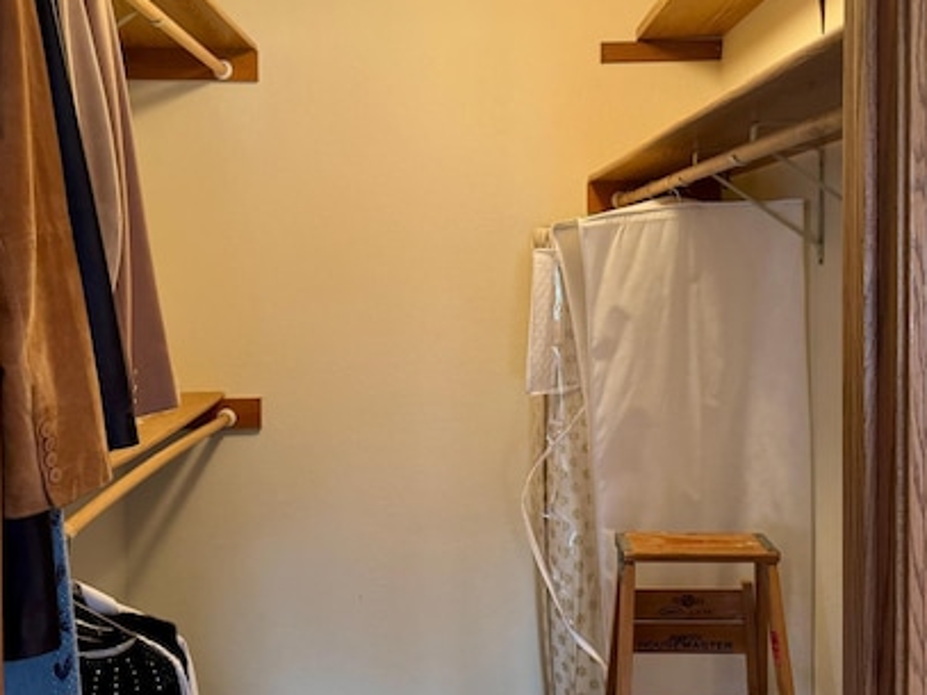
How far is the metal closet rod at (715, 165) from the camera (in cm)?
141.6
